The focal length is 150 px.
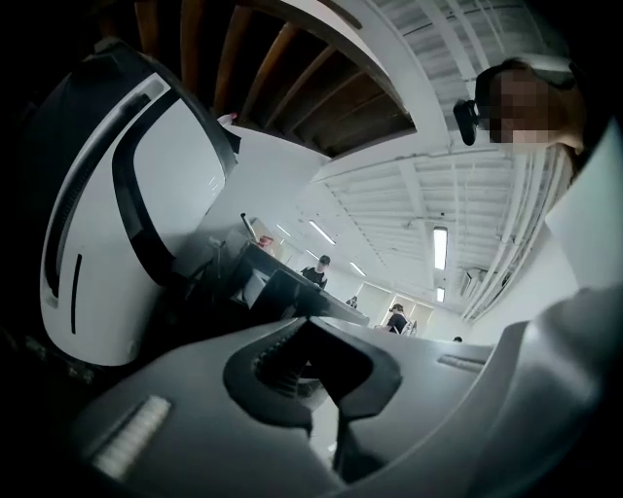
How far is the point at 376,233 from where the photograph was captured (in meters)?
3.351

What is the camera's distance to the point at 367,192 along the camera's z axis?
237.4cm

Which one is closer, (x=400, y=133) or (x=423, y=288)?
(x=400, y=133)

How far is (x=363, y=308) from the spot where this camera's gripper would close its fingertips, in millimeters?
6254

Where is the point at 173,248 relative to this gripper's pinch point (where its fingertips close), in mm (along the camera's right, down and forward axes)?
(-379, -49, 213)

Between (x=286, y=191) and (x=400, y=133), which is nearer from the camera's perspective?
(x=400, y=133)

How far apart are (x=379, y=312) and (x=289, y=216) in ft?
16.121

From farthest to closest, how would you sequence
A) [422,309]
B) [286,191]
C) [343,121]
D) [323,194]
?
1. [422,309]
2. [323,194]
3. [286,191]
4. [343,121]

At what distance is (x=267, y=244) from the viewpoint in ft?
3.734

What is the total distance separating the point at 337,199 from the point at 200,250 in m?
2.701

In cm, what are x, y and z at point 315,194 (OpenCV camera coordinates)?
(19.3, -119.7, 318.7)

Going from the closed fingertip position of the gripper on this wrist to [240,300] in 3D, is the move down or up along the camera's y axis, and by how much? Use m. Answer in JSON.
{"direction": "down", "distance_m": 0.048}

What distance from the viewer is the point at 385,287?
5315 mm

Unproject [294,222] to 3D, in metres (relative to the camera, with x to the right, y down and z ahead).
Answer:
(-0.449, -0.859, 5.024)

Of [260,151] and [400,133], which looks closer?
[400,133]

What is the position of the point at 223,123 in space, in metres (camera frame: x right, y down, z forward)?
(-0.399, -0.591, 0.513)

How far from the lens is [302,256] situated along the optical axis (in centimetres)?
602.5

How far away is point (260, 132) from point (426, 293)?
236.99 inches

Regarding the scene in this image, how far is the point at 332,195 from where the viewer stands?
297.8 cm

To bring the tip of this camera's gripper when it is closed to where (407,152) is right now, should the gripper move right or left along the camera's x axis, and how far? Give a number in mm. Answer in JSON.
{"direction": "right", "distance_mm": 1000}

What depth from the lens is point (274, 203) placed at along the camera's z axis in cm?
176.1

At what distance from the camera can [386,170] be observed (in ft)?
5.785

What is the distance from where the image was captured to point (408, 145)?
108.2cm

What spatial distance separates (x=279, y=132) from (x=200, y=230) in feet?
4.715

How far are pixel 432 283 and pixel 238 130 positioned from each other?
5.333 meters

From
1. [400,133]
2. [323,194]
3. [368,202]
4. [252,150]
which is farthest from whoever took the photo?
[323,194]

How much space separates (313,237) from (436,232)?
3.897 meters
